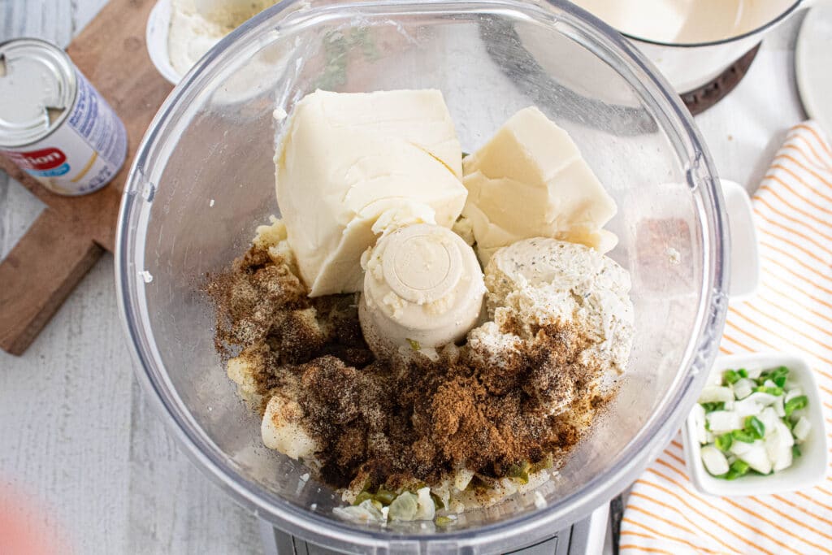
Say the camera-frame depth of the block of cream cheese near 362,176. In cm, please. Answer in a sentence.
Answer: It's about 46.3 centimetres away.
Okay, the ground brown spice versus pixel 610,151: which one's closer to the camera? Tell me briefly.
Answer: The ground brown spice.
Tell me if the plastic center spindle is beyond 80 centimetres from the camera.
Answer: no
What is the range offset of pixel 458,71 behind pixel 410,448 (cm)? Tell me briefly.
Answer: Roughly 9.9 centimetres farther from the camera.
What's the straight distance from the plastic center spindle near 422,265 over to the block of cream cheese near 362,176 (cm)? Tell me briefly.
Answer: Roughly 4.6 centimetres in a straight line.
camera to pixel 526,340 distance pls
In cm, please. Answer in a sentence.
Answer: Pixel 526,340 sits about 45.4 centimetres away.
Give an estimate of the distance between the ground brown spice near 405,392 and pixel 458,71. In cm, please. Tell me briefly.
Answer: Around 17.0 centimetres.
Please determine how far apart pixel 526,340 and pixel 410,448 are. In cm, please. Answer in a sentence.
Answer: My estimate is 6.3 centimetres.
